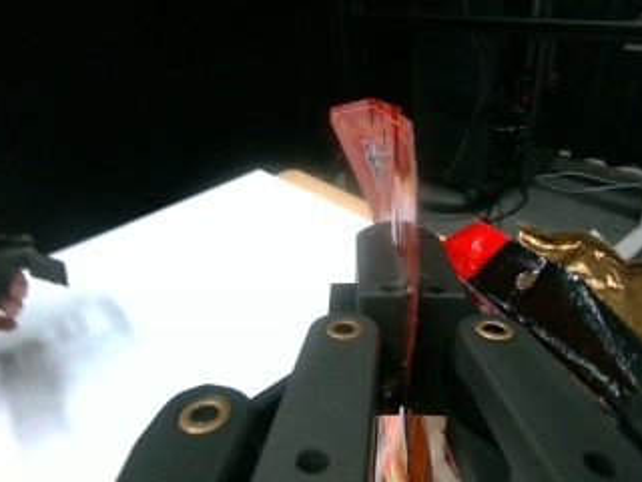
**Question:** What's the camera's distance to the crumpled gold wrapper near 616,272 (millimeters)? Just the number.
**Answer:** 227

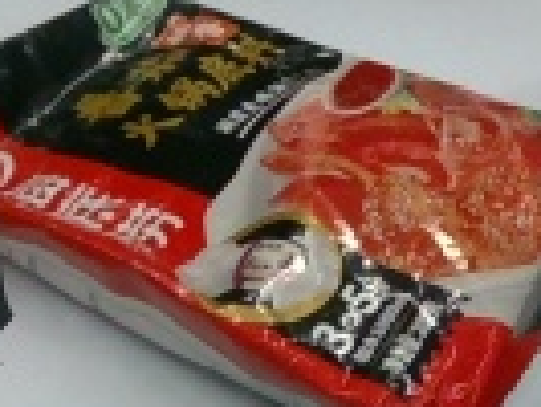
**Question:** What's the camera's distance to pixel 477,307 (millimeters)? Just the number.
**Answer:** 201

